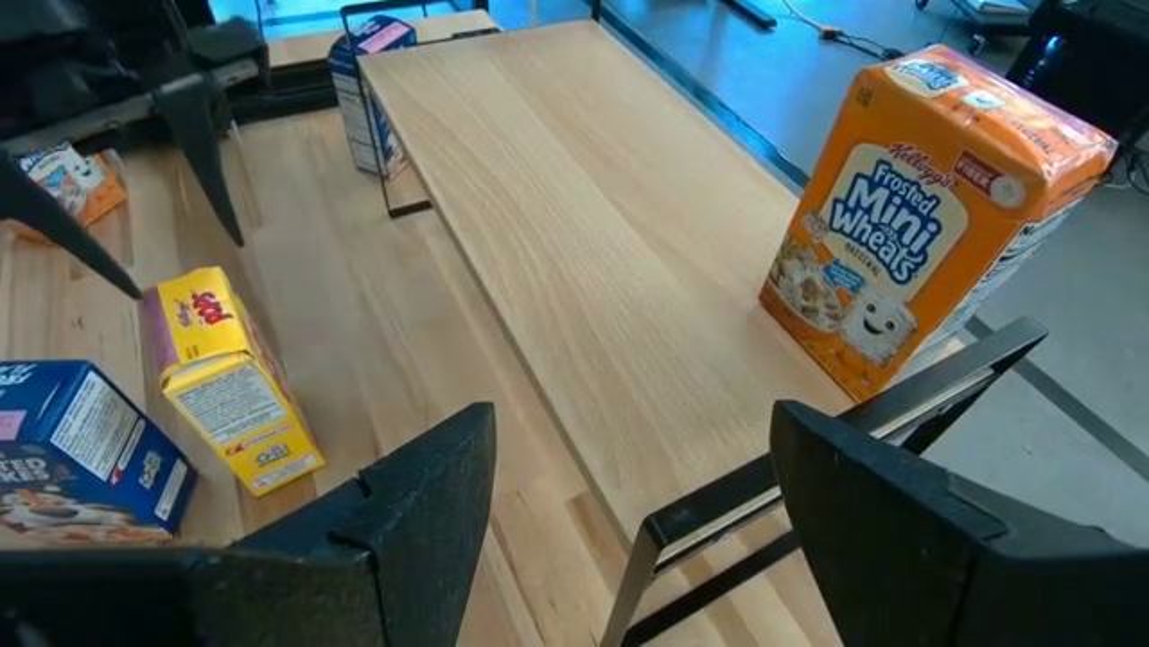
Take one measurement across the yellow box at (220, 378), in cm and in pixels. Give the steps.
True size ≈ 13.8 cm
Endpoints: (164, 283), (283, 484)
Apparent size = sqrt((283 - 164)^2 + (484 - 283)^2) = 234 px
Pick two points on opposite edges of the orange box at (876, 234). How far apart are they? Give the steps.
True size ≈ 12.6 cm
Endpoints: (787, 329), (1016, 88)
Apparent size = sqrt((1016 - 787)^2 + (329 - 88)^2) = 332 px
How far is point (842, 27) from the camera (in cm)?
294.6
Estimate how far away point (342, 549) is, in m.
0.058
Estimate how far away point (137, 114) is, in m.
0.285
